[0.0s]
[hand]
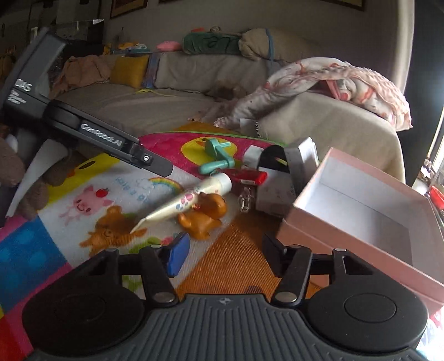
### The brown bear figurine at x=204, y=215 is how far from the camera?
~196 mm

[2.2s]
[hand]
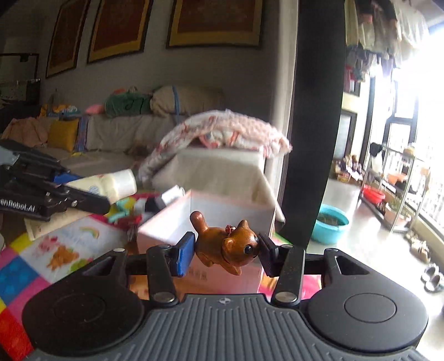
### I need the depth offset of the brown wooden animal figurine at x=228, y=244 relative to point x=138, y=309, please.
~68 mm

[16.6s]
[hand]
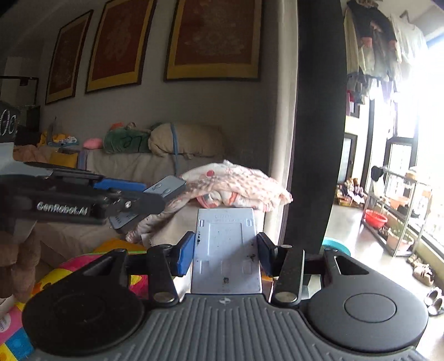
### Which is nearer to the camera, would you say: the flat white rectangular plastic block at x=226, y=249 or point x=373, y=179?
the flat white rectangular plastic block at x=226, y=249

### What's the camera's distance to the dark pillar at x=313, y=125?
~888 mm

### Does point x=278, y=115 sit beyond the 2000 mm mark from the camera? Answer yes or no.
no

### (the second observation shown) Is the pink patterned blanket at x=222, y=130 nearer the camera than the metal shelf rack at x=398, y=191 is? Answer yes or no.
yes

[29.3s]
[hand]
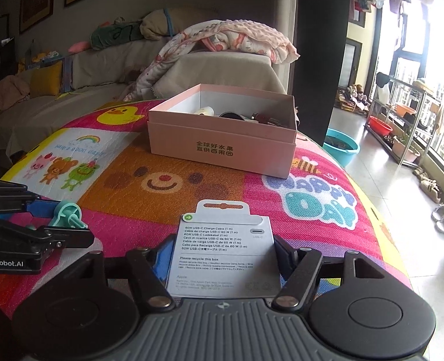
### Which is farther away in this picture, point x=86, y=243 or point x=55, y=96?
point x=55, y=96

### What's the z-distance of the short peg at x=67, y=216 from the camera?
~161 mm

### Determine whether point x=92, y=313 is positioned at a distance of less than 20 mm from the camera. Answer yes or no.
no

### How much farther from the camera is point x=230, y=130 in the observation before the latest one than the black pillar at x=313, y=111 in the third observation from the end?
388 mm

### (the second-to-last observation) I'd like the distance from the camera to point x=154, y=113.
~1376 mm

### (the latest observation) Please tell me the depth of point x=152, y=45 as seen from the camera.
~1013 mm

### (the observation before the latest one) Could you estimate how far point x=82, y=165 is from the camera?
~1335 mm

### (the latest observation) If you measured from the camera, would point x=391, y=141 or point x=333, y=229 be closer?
point x=333, y=229

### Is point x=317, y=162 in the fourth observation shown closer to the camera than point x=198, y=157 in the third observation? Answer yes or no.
yes

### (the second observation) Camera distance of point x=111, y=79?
~1378 mm

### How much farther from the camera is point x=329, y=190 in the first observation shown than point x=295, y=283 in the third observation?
238 mm

